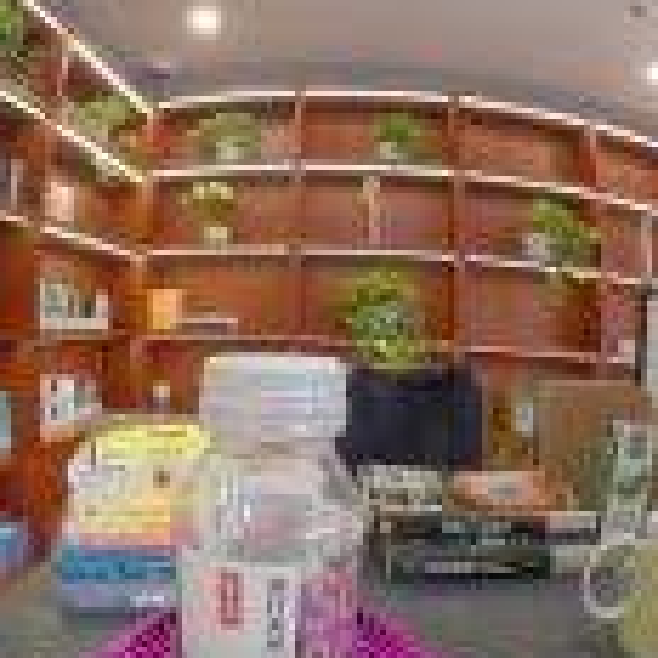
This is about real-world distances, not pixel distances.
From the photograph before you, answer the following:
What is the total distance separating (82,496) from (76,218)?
2.31 m

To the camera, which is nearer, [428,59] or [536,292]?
[428,59]

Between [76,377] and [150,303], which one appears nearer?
[76,377]

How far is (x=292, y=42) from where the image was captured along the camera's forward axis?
87.00 inches

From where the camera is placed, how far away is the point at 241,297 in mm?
2654

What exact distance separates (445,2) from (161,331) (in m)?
2.21

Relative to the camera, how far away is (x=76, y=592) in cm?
27.5

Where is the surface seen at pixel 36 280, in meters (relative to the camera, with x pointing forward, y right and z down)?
(1.640, -1.086, -0.219)

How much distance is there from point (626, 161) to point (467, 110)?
1.06m

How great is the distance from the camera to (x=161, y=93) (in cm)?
256.3

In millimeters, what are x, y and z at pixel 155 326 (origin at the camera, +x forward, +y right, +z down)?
(2587, -933, -33)

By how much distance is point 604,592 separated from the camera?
337mm

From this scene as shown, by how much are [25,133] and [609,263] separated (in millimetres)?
2931

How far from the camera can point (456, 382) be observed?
41.23 inches

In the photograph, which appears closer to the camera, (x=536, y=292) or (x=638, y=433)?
(x=638, y=433)

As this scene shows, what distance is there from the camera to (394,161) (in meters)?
2.39

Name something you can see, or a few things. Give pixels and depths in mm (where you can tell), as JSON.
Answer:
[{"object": "potted plant", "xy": [394, 326], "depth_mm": 2374}, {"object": "clear plastic water bottle", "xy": [269, 598]}]

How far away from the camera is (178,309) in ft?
8.48
